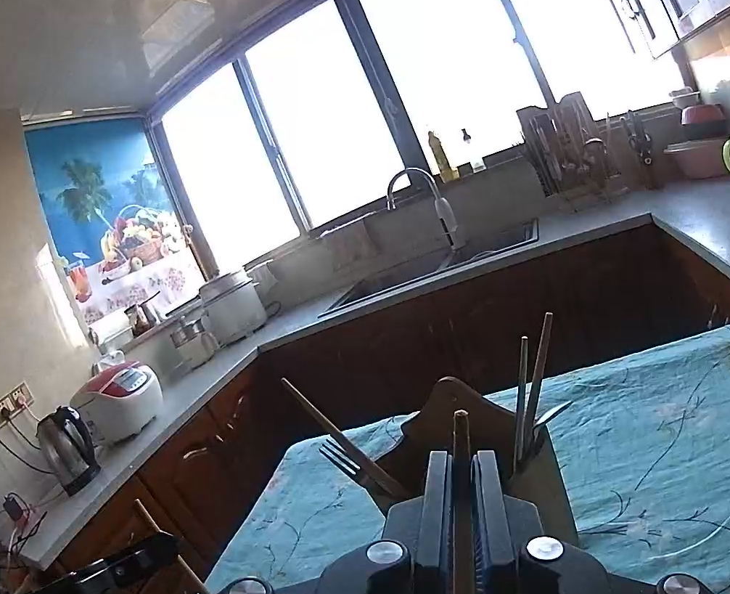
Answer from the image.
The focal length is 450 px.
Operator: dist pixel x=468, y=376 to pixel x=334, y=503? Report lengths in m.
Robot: Approximately 0.92 m
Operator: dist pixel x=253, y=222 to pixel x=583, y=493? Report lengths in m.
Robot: Approximately 2.24 m
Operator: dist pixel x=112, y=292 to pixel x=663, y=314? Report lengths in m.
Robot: Approximately 2.22 m
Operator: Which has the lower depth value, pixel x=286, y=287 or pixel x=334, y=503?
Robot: Pixel x=334, y=503
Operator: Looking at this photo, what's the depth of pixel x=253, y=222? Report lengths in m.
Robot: Approximately 2.36 m
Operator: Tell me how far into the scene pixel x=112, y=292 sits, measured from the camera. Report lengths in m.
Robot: Approximately 1.88 m
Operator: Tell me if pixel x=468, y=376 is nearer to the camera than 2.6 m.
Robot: Yes
